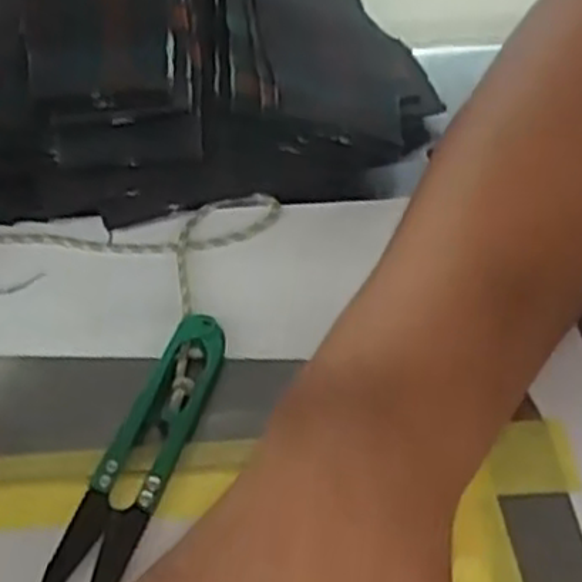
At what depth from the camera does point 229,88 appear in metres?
0.36

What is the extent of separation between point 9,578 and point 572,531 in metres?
0.17

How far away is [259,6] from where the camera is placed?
0.39 meters

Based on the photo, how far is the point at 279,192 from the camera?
0.36 metres

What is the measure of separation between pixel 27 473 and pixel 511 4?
342 millimetres

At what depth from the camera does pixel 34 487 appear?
290 mm

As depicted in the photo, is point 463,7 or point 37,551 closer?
point 37,551

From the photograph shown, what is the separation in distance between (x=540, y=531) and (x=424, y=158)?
0.521 ft

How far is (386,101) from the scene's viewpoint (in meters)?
0.38

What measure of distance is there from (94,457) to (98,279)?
7.6cm

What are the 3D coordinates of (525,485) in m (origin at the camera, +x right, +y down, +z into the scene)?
(0.071, 0.059, 0.295)

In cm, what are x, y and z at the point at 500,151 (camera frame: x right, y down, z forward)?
(6.6, -4.5, 29.8)

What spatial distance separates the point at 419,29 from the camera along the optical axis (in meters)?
0.46

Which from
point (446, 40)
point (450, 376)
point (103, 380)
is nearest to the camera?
point (450, 376)

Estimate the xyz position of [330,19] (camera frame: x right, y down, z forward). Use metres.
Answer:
(0.018, -0.122, 0.411)

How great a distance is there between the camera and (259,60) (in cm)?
36.4

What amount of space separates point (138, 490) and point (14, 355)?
0.07 m

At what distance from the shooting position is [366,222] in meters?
0.36

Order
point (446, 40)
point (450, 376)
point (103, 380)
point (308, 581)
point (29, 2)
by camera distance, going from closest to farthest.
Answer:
point (308, 581) → point (450, 376) → point (103, 380) → point (29, 2) → point (446, 40)

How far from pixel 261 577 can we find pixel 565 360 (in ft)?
0.47

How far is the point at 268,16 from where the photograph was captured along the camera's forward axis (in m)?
0.38

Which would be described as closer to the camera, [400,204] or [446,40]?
[400,204]

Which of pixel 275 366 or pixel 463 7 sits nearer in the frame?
pixel 275 366
